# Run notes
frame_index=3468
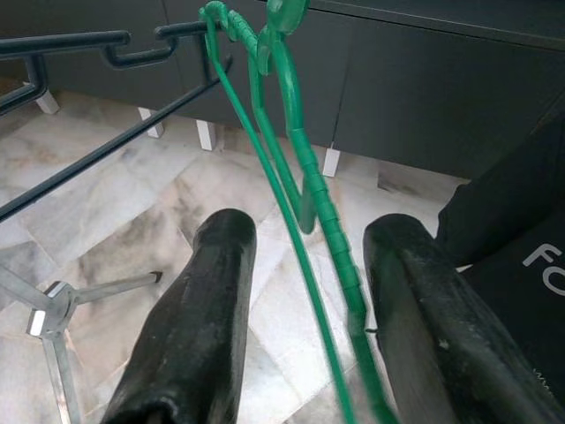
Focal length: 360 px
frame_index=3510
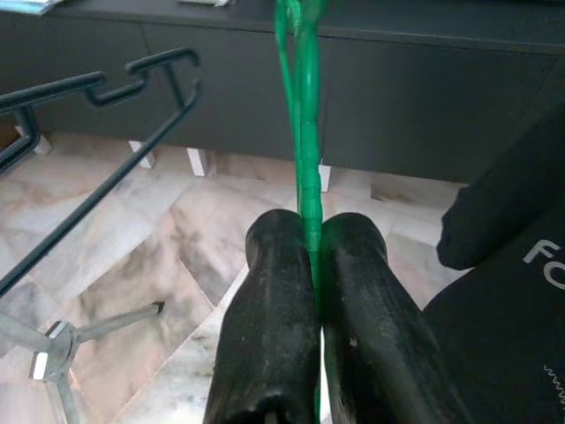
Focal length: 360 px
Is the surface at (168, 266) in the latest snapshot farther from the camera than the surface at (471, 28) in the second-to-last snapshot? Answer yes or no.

yes

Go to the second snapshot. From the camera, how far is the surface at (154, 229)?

108.5 centimetres

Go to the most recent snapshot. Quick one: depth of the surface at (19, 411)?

79.9 centimetres

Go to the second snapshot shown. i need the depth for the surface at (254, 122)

86.0 centimetres

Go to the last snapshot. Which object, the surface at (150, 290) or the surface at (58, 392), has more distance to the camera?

the surface at (150, 290)

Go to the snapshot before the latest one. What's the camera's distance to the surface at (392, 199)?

108.7 centimetres

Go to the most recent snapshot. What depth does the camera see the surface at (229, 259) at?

101.5 centimetres

